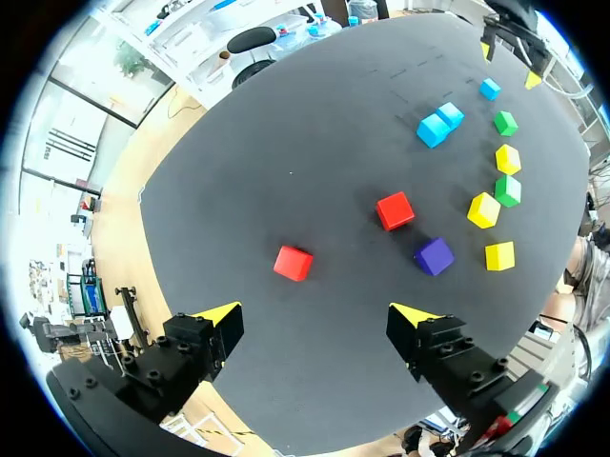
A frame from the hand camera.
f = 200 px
Which one is less deep in the scene, point (334, 248) or point (208, 75)?
point (334, 248)
Could you estimate how far point (433, 201) is from the camera? Report lengths in centimetres. A rough figure will do.
21
Depth-wise, point (172, 198) or point (443, 103): which comes first?
point (443, 103)
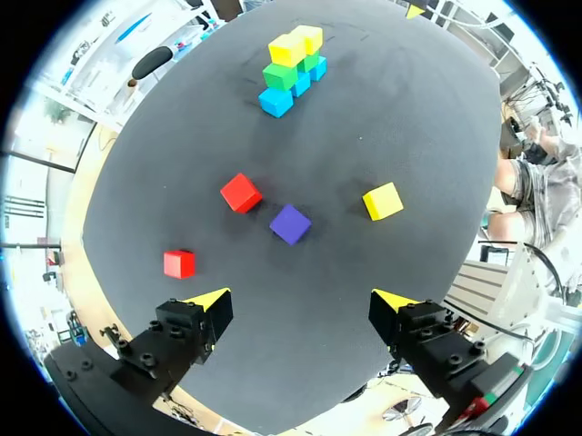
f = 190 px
Could you estimate how far point (458, 174) is from the camera? Report lengths in centimetres. A rough figure will do.
20
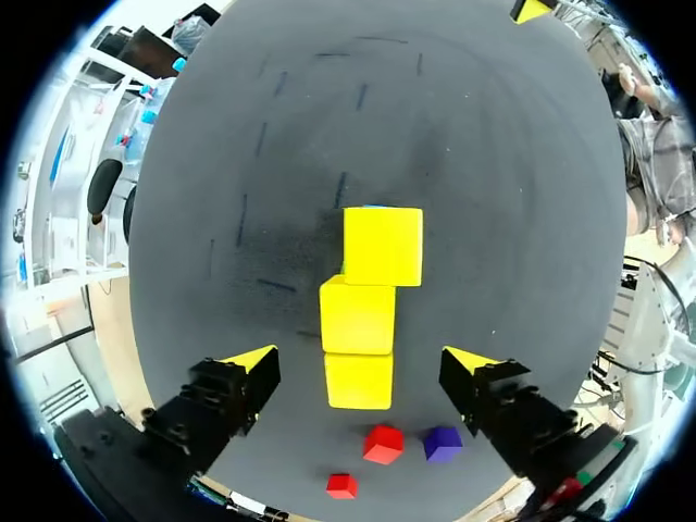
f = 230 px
Could you estimate how far point (461, 425) is from the camera? Report lengths in centimetres. A rough figure will do.
19
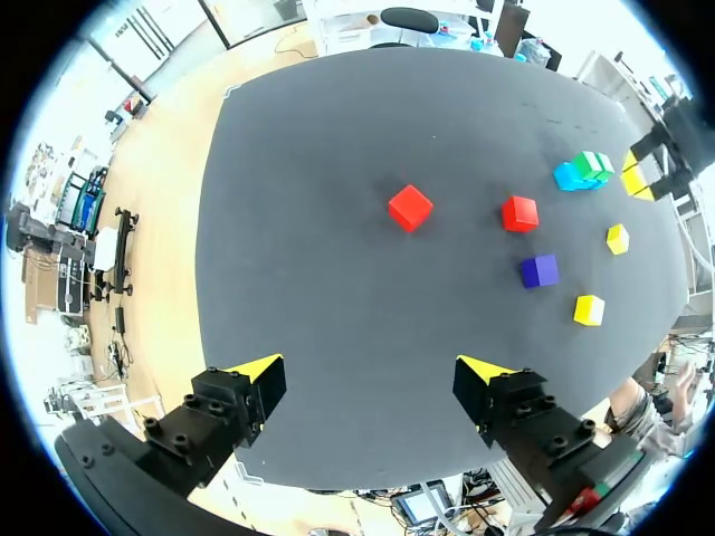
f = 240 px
Could you estimate how far point (496, 240) is from the camera? Report lengths in centimetres. A rough figure will do.
23
